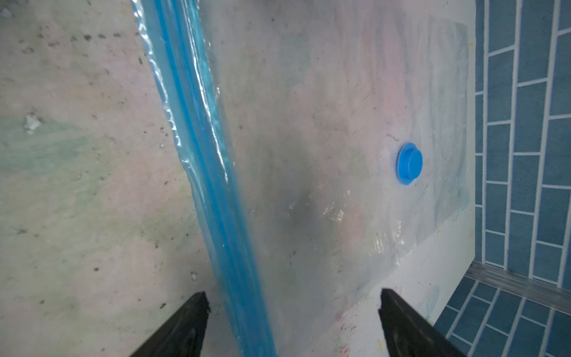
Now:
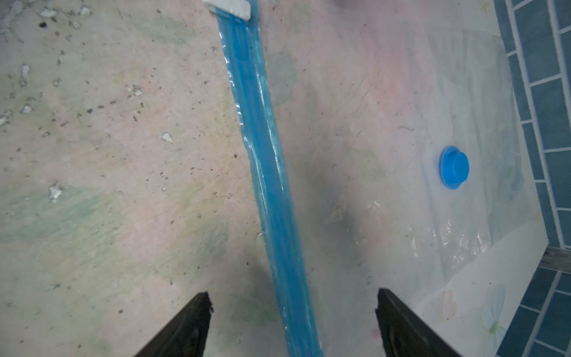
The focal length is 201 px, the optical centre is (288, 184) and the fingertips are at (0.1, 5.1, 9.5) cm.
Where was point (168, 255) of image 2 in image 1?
[157, 217]
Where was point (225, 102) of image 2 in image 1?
[239, 69]
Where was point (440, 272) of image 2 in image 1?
[389, 262]
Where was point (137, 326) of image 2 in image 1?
[113, 287]
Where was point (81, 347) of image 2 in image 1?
[45, 302]
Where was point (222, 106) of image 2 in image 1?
[235, 73]
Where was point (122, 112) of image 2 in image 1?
[126, 49]
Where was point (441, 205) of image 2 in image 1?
[394, 199]
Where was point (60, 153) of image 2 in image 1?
[44, 78]
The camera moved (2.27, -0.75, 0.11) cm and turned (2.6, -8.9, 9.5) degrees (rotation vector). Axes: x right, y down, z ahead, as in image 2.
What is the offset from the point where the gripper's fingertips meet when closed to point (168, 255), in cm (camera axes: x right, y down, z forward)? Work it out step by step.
Match in image 1: (157, 217)
Lens distortion: small
Corrected for the turn = (157, 217) rotated by (-2.6, 8.9, -9.5) degrees = (204, 241)
Shift in x = 204 - 168 = 36 px
Pixels from centre = 204 - 288 = -84 px
Depth = (focal length * move right - pixels from centre * move ahead) / shift = (201 * 2.27 - (-84) * 0.11) / 36 = (456.27 - (-9.24)) / 36 = 465.51 / 36 = 12.9 cm
Right of the camera ~ -7.7 cm
Down from the camera ~ 4.2 cm
From the fingertips = (right, down, depth) - fingertips = (-7.7, 4.2, 12.9) - (0.1, 5.1, 9.5) = (-7.8, -0.9, 3.4) cm
Would the fingertips close on that exact spot? no
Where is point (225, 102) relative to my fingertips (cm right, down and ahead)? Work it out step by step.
Match in image 1: (239, 69)
Lens distortion: small
Corrected for the turn = (239, 69) rotated by (-2.6, 8.9, -9.5) degrees = (255, 91)
Shift in x = 255 - 225 = 30 px
Pixels from centre = 255 - 288 = -33 px
Depth = (focal length * move right - pixels from centre * move ahead) / shift = (201 * 2.27 - (-33) * 0.11) / 30 = (456.27 - (-3.63)) / 30 = 459.9 / 30 = 15.3 cm
Right of the camera ~ -4.8 cm
Down from the camera ~ -5.9 cm
From the fingertips = (right, down, depth) - fingertips = (-4.8, -5.9, 15.3) - (0.1, 5.1, 9.5) = (-4.9, -11.0, 5.8) cm
Would the fingertips close on that exact spot? no
